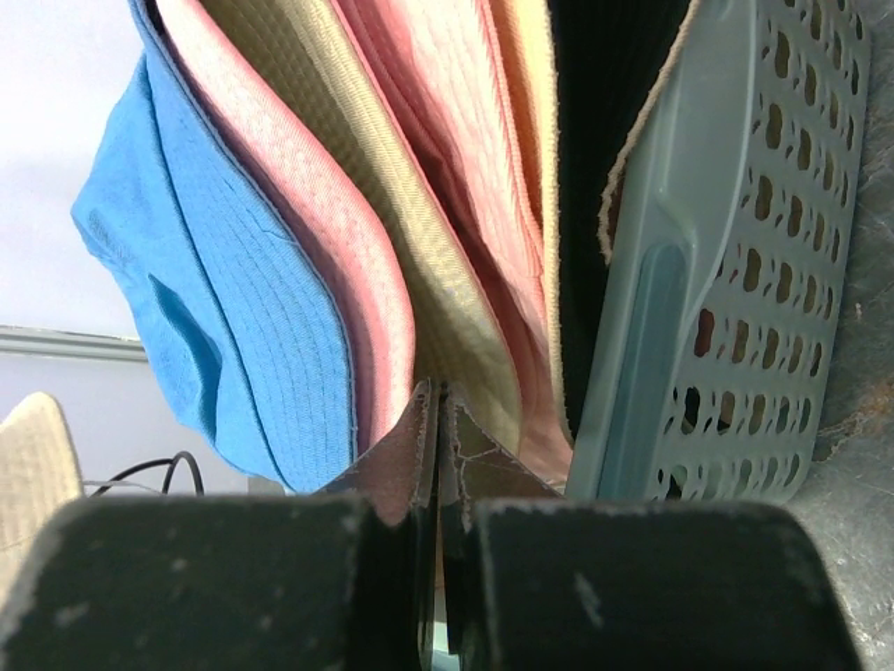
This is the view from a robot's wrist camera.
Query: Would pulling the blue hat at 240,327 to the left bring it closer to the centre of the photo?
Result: no
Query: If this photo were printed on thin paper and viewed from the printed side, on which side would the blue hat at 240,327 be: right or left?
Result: left
